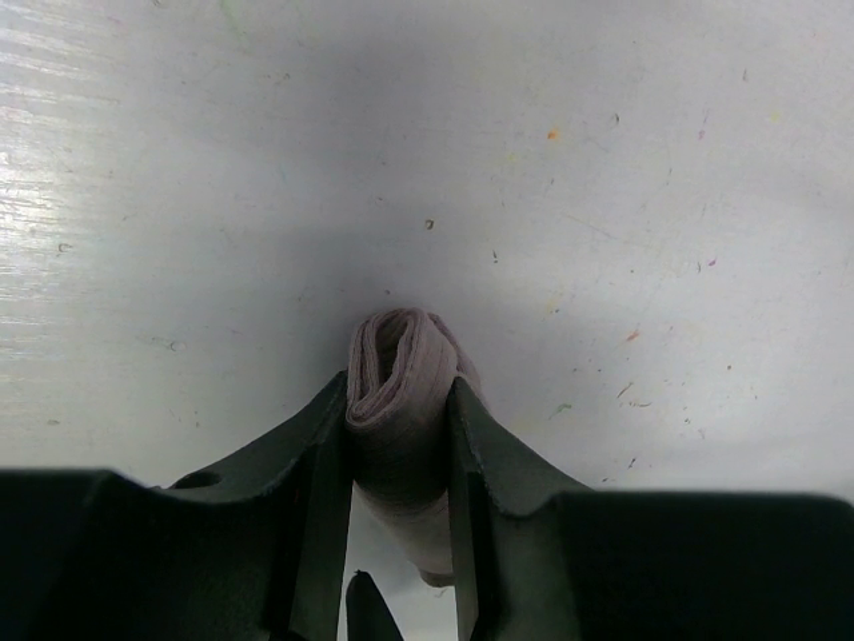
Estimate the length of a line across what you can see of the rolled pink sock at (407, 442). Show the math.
Physical size: about 6.3 cm
Edge pixels: (396, 535), (424, 311)
Size in the image = sqrt((424 - 396)^2 + (535 - 311)^2) = 226 px
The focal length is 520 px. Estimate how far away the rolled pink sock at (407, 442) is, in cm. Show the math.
Distance = focal length * physical size / size in the image = 520 * 6.3 / 226 = 14.5 cm
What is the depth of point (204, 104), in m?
0.113
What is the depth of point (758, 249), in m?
0.208
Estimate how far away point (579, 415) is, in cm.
21.7
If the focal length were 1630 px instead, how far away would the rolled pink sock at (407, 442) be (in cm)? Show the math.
Distance = focal length * physical size / size in the image = 1630 * 6.3 / 226 = 45.4 cm
